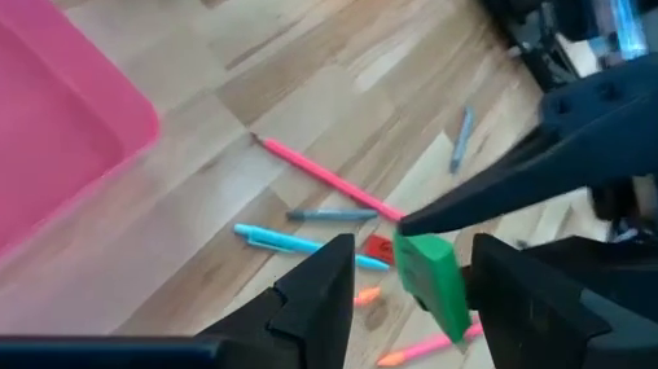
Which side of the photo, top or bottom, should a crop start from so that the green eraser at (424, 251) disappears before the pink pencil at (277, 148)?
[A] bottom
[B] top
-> [A] bottom
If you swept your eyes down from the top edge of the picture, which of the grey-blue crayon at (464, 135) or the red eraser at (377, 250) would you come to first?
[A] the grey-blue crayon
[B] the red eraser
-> [A] the grey-blue crayon
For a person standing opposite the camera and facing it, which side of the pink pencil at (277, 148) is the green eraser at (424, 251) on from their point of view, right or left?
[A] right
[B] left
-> [B] left
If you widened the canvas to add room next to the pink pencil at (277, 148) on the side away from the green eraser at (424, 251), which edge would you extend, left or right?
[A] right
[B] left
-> [B] left
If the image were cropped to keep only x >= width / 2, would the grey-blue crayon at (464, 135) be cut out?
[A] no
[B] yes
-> [A] no
